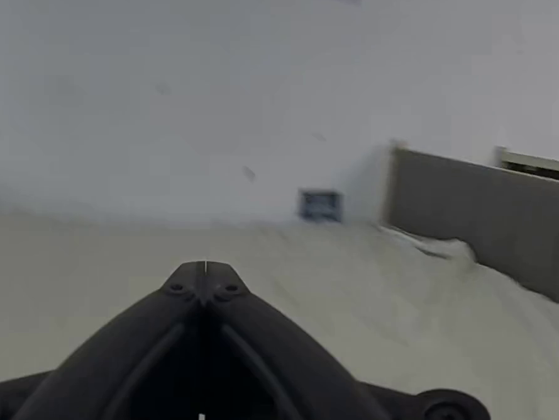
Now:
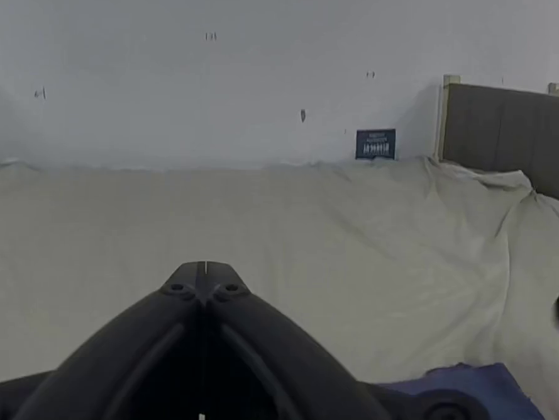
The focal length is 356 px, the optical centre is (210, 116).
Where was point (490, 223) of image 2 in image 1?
[428, 292]
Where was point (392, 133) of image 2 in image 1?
[337, 196]
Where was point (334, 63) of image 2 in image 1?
[283, 125]
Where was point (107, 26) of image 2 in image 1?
[64, 71]
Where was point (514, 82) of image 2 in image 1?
[463, 146]
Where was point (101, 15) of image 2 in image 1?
[59, 59]
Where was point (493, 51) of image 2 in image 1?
[443, 117]
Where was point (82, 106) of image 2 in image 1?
[33, 148]
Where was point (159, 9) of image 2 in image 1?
[116, 59]
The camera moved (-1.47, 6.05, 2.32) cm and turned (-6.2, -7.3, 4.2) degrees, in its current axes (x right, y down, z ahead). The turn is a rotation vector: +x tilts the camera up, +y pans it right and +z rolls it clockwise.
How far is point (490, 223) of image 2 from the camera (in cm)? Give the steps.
In image 1: (428, 292)
Lens distortion: too large to triangulate
Estimated depth ≈ 62.7 cm
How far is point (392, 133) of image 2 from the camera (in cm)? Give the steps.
In image 1: (337, 196)
Lens distortion: too large to triangulate
Estimated depth ≈ 130.4 cm
